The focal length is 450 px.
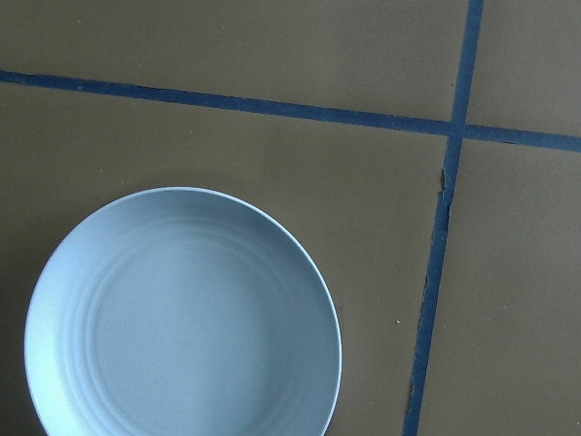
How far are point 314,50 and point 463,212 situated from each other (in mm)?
161

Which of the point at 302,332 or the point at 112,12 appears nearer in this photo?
the point at 302,332

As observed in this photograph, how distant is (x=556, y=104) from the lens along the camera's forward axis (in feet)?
1.017

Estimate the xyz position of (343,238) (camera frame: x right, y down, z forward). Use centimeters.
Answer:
(3.8, 1.5, 32.8)

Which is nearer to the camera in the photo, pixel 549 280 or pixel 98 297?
pixel 549 280

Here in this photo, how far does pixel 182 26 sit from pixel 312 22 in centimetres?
10.0

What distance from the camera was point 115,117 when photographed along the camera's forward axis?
0.353 m

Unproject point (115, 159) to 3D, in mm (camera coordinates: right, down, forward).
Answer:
(-136, -46, 353)

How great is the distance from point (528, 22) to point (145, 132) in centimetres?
29.1

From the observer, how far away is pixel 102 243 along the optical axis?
33.3cm

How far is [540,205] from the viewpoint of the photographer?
0.310 metres

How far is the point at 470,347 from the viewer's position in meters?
0.315

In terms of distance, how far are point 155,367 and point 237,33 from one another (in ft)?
0.852

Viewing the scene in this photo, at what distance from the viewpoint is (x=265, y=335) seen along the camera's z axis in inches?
13.02

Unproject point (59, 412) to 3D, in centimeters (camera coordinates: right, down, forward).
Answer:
(-16.8, 14.2, 33.1)

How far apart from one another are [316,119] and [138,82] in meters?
0.142

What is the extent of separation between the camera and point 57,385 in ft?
1.097

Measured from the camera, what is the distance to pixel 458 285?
317mm

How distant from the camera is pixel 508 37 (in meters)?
0.315

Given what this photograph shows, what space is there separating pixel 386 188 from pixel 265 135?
9.8cm

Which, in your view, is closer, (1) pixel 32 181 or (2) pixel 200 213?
(2) pixel 200 213
